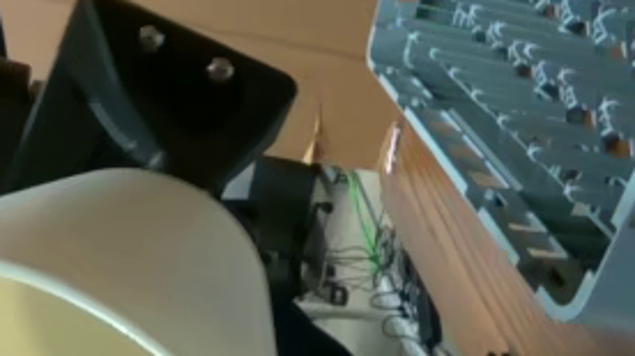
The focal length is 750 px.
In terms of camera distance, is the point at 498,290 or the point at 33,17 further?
the point at 33,17

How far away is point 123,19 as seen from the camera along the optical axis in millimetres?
186

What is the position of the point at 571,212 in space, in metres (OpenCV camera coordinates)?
(0.175, 0.025, 0.526)

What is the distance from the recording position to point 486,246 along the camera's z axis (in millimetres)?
701

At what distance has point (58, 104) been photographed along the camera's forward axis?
199mm

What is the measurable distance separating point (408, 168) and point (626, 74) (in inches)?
16.14

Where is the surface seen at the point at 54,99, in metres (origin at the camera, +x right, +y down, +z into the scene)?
(-0.071, -0.021, 0.200)

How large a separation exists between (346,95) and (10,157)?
2.421 feet

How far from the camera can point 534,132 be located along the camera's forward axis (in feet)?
1.839

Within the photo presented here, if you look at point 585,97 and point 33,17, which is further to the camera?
point 33,17

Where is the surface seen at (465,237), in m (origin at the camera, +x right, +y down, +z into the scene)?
(0.145, 0.060, 0.740)

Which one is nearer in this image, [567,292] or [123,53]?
[123,53]

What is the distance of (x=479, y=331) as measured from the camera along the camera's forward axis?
686mm

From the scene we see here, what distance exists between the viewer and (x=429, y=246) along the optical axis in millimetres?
817

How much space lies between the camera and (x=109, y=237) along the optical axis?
9.4cm

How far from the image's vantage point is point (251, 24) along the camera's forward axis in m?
0.892

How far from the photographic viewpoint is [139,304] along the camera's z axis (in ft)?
0.260

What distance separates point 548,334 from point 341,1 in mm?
483

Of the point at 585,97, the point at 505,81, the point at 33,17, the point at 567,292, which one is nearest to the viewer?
the point at 567,292

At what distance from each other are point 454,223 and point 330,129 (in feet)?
0.801

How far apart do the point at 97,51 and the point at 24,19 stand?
2.436ft

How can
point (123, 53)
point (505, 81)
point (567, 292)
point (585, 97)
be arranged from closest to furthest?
point (123, 53) < point (567, 292) < point (585, 97) < point (505, 81)

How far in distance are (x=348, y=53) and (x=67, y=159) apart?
2.436ft
